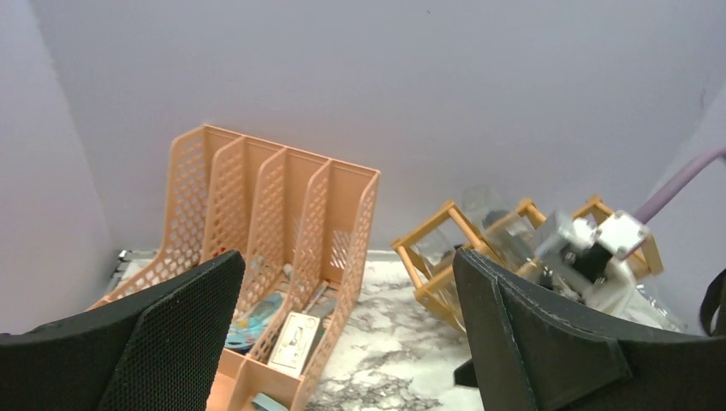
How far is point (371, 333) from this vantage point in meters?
0.66

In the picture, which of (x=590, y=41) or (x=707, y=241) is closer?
(x=590, y=41)

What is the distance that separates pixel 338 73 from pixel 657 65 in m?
0.60

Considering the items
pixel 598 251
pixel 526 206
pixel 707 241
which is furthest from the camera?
pixel 707 241

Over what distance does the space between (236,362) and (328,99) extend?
1.437 feet

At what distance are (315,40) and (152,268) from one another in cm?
46.2

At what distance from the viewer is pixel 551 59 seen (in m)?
0.65

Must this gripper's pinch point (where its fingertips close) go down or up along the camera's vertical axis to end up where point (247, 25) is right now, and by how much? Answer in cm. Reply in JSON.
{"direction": "up", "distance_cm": 30.4}

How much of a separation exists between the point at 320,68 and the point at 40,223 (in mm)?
483

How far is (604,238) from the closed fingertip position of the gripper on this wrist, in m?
0.14

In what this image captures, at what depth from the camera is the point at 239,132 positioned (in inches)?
25.99

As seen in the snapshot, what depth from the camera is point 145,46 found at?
0.57 m

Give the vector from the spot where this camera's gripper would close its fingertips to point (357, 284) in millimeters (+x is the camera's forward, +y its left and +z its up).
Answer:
(528, 9, -117)

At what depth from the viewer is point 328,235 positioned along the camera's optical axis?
26.37 inches

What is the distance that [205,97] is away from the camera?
62.0 cm

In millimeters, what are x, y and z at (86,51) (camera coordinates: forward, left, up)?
(561, 429, 242)

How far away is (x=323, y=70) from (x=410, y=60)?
0.15 m

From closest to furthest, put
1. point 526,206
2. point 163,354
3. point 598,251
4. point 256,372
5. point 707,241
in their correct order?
1. point 163,354
2. point 598,251
3. point 256,372
4. point 526,206
5. point 707,241

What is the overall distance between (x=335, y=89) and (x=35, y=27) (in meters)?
0.44

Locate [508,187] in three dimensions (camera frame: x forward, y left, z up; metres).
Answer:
(0.798, -0.307, 0.050)

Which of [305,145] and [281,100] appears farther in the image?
[305,145]

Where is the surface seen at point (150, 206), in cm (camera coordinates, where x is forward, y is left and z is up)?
(71.9, 42.2, 0.7)

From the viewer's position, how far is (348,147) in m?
0.70

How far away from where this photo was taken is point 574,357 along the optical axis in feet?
0.22

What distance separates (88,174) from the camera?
2.160 ft

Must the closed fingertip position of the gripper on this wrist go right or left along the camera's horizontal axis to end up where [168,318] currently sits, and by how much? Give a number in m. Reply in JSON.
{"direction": "left", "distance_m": 0.042}
